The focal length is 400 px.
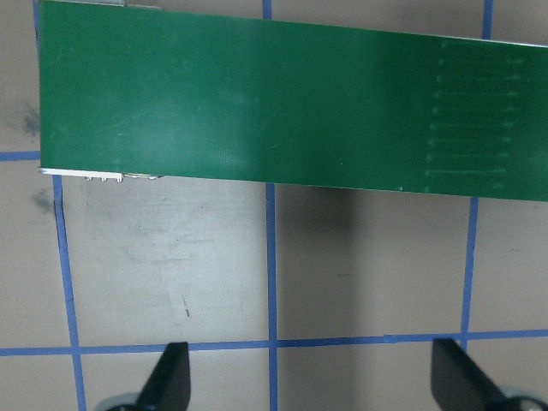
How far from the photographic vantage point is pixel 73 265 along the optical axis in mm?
463

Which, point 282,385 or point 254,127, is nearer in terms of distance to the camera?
point 254,127

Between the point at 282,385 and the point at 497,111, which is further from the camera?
the point at 282,385

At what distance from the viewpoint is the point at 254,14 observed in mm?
424

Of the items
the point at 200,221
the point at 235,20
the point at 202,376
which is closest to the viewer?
the point at 235,20

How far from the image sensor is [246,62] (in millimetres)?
367

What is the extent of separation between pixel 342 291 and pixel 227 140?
233 mm

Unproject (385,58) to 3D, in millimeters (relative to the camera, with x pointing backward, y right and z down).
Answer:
(-373, 102, -138)

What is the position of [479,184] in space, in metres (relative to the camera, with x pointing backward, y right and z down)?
(-0.392, 0.199, -0.020)

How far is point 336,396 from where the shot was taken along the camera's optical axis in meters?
0.50

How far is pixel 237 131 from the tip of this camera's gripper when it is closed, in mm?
254

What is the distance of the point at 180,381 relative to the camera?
13.2 centimetres

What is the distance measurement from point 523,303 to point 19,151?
0.62 metres

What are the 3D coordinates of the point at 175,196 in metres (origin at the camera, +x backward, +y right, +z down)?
(-0.454, -0.118, -0.010)

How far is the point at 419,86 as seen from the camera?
378 mm

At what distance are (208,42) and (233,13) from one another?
0.08m

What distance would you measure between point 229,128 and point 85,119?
133mm

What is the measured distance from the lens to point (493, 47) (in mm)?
377

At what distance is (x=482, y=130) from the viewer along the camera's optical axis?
387 mm

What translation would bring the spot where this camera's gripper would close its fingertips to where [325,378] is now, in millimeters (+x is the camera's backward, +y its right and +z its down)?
(-339, 49, 160)

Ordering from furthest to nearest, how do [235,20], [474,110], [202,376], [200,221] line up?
[202,376], [200,221], [474,110], [235,20]

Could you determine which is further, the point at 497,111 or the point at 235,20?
the point at 497,111

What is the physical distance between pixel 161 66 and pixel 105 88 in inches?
2.17

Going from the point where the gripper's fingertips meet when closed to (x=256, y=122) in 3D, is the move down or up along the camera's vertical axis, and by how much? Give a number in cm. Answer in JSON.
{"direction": "up", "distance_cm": 13.7}

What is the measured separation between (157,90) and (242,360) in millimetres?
330

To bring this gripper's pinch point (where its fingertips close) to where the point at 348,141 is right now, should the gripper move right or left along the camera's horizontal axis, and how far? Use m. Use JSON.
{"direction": "right", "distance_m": 0.056}

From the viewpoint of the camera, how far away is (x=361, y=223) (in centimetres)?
46.7
